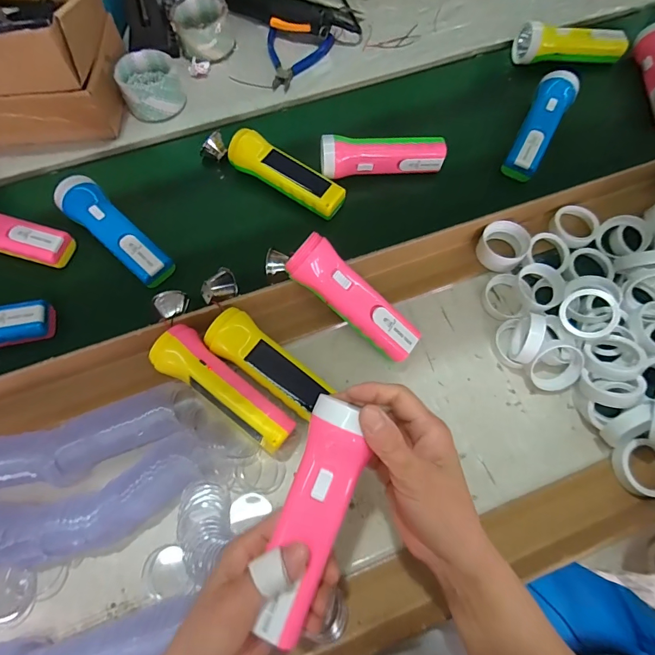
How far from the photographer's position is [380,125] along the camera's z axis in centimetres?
57.3

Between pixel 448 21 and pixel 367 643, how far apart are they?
85.4 centimetres

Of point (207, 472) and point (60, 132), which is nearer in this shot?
point (207, 472)

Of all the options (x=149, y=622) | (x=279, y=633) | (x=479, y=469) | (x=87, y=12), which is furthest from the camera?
(x=87, y=12)

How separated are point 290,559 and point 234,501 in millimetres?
153

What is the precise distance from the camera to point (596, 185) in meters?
0.478

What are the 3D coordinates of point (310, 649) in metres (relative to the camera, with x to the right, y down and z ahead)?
(-0.015, 0.279, 0.339)

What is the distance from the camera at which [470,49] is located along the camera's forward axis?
2.081ft

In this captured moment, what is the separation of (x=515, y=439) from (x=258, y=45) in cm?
68.4

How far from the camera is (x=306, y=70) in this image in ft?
1.974

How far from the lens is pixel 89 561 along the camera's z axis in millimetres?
365

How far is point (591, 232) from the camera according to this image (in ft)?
1.576

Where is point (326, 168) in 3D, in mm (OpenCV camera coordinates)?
(-2, -205, 503)

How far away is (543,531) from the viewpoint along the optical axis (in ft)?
1.264

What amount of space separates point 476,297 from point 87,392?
44.5 cm

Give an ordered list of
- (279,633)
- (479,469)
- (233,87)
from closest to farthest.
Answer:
(279,633) < (479,469) < (233,87)

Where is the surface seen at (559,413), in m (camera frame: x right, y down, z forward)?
(0.247, 0.092, 0.416)

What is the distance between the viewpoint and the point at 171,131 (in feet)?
1.886

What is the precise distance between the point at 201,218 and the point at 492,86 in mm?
484

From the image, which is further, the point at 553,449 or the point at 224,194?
the point at 224,194

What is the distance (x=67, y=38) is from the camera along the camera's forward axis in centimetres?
44.9

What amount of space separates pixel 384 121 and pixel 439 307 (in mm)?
309

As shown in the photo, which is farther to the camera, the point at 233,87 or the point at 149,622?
the point at 233,87
